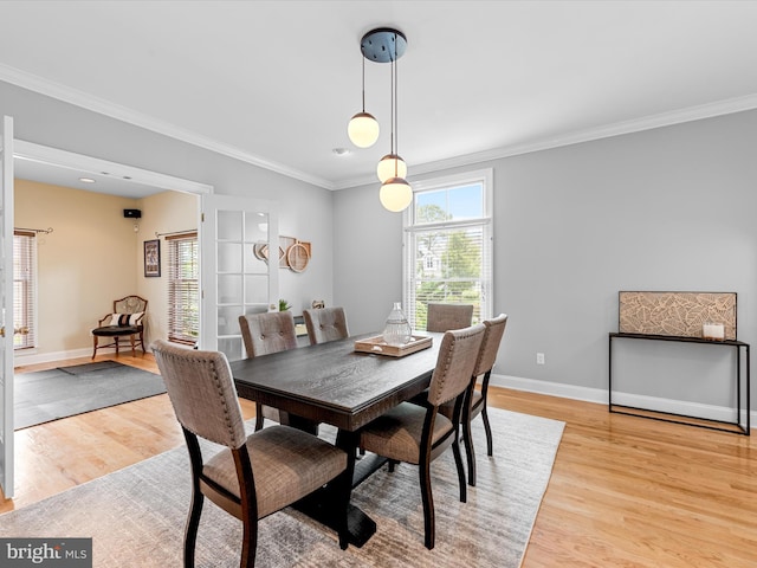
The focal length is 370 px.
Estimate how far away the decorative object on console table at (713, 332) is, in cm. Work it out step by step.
Edge pixels: (702, 331), (725, 331)
Actual size ~ 18.7 cm
Size in pixels = 725 - 702 = 23 px
Distance = focal length * actual size / size in pixels = 370 * 18.7 / 23 = 300.8 cm
